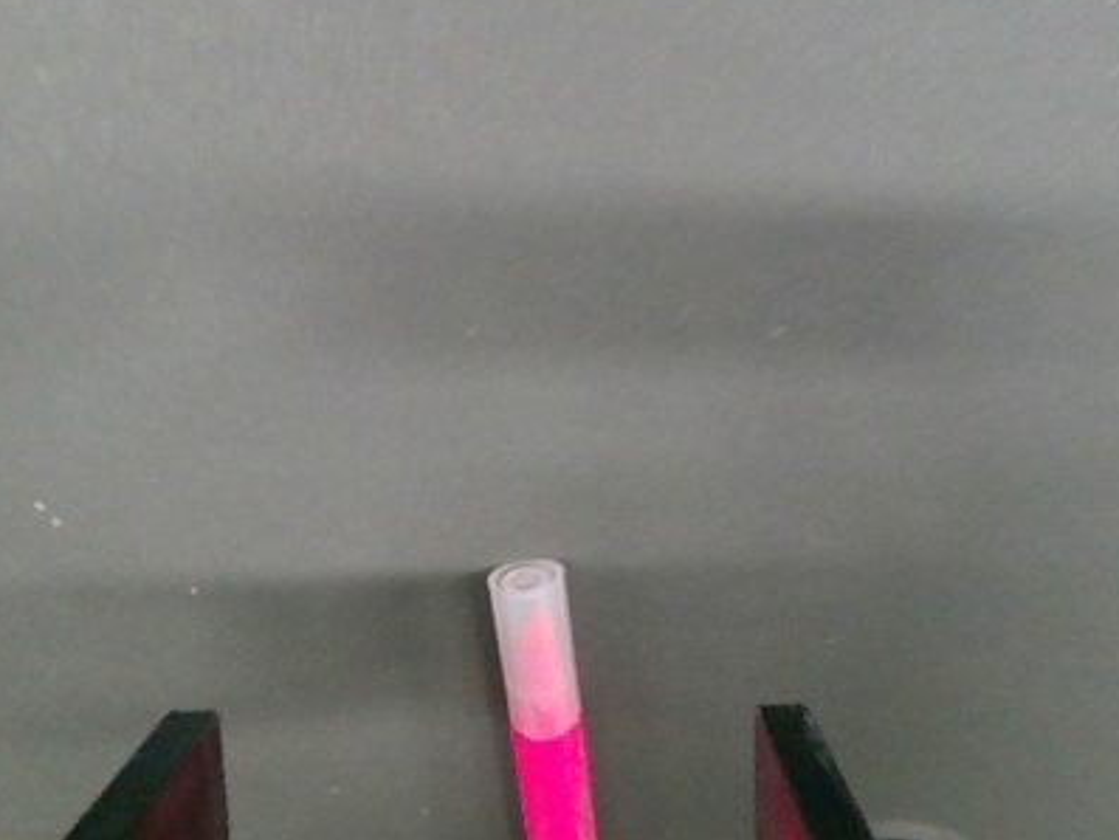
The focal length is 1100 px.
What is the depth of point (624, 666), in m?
0.241
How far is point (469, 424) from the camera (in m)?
0.219
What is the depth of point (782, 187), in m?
0.210
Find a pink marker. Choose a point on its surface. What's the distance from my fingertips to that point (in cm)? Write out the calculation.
Where the fingertips would meet: pixel (492, 794), depth ≈ 16.4 cm
Pink marker: pixel (559, 821), depth ≈ 23.9 cm
Ahead = object depth - fingertip depth = 23.9 - 16.4 = 7.5 cm
Right of the fingertips ≈ 1.0 cm
Down from the fingertips ≈ 3.4 cm
Total distance = sqrt(ahead^2 + right^2 + down^2) = sqrt(7.5^2 + 1.0^2 + 3.4^2) = 8.3 cm
